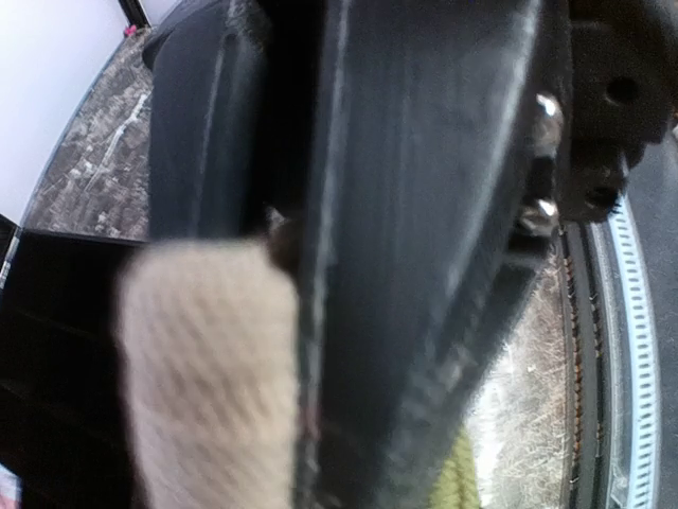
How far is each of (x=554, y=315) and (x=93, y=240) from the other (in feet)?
1.482

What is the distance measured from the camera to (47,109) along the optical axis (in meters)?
0.449

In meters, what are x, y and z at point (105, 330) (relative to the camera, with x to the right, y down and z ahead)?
(-0.204, 0.067, 0.283)

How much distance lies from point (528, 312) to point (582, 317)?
0.066 metres

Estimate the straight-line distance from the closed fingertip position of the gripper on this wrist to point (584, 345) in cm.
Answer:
32.6

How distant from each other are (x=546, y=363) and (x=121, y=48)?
84.9cm

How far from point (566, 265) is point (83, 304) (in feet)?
1.614

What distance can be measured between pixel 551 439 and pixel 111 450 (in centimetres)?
39.3

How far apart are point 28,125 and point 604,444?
0.865 meters

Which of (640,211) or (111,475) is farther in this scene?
(640,211)

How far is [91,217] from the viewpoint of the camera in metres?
0.398

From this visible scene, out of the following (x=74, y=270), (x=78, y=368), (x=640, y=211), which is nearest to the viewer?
(x=78, y=368)

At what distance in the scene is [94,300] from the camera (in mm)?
296

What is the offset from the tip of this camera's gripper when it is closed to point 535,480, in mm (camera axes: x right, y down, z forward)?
(186, 151, 160)

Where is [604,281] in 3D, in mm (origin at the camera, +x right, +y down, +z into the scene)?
(296, 27, 316)

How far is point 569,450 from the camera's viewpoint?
0.849 feet

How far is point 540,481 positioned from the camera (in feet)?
0.825

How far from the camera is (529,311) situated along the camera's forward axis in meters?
0.318

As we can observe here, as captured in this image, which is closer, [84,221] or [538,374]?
[538,374]

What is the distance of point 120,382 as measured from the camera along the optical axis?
26.5cm

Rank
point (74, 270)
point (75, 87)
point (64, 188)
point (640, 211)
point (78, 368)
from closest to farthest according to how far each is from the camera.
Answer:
1. point (78, 368)
2. point (74, 270)
3. point (640, 211)
4. point (64, 188)
5. point (75, 87)

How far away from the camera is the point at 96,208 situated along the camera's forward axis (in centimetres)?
40.3

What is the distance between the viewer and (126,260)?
292 millimetres

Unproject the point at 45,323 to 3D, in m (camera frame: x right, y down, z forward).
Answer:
(-0.291, 0.069, 0.288)

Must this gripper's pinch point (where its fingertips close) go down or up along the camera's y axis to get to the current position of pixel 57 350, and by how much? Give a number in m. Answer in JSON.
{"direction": "down", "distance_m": 0.038}

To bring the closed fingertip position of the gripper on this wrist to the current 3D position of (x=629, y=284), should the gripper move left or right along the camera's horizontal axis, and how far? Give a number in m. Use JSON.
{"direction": "right", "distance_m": 0.332}

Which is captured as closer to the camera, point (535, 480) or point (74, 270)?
point (535, 480)
